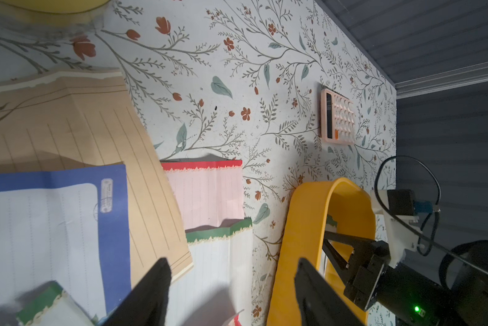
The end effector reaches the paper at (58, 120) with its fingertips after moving 120 mm to the left, 41 mm up and 74 mm forward.
